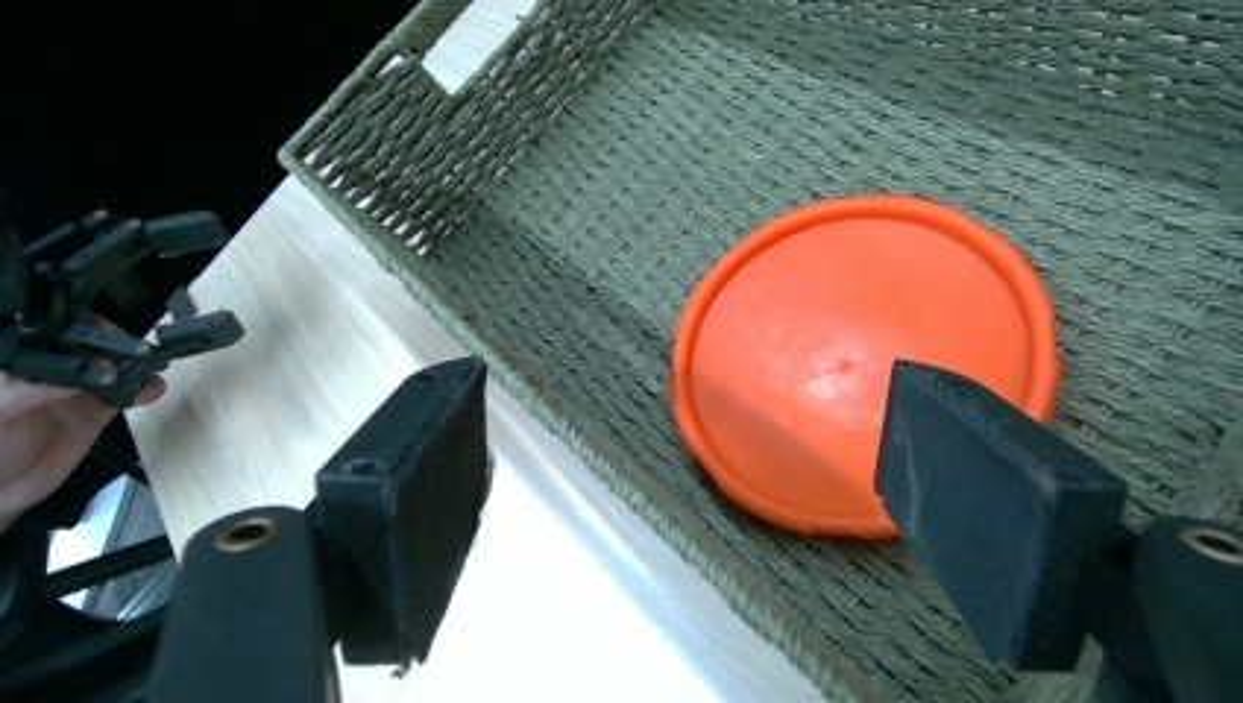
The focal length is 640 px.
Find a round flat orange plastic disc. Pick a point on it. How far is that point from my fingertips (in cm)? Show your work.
Where the fingertips would meet: pixel (670, 388), depth ≈ 11.2 cm
Round flat orange plastic disc: pixel (863, 358), depth ≈ 25.8 cm
Forward = object depth - fingertip depth = 25.8 - 11.2 = 14.6 cm
Right of the fingertips ≈ 9.0 cm
Down from the fingertips ≈ -0.3 cm
Straight-line distance = √(forward² + right² + down²) = √(14.6² + 9.0² + (-0.3)²) = 17.2 cm
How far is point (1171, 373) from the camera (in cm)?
22.7
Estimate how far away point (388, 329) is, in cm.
41.9
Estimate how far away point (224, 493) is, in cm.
42.4
